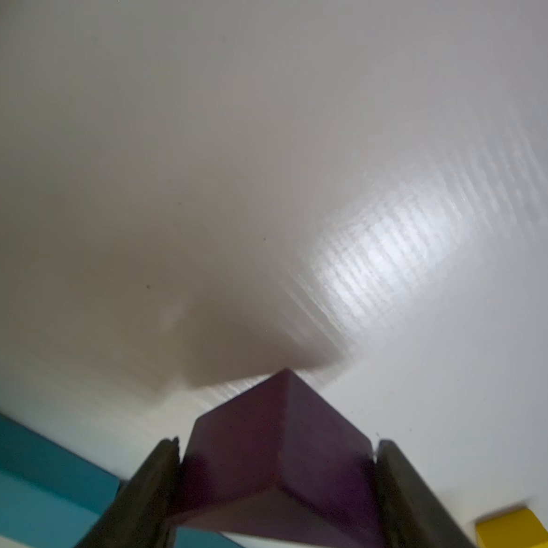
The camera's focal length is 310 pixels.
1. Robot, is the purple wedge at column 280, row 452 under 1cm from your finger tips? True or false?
False
